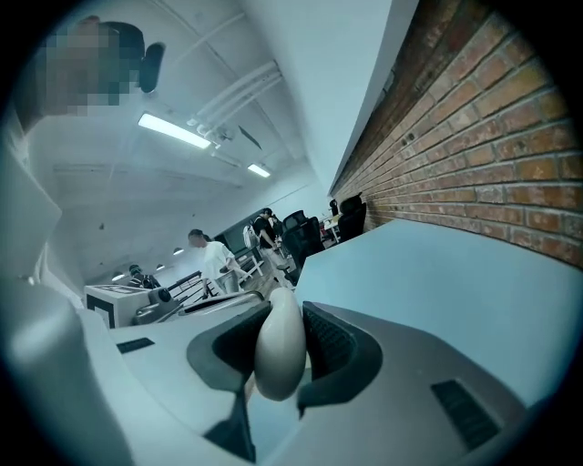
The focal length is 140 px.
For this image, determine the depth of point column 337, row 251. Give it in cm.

approximately 94.3cm

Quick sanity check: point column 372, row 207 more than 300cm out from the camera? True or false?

false

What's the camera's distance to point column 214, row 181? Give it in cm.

approximately 388.8cm

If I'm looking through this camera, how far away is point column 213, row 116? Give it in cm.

approximately 132.6cm

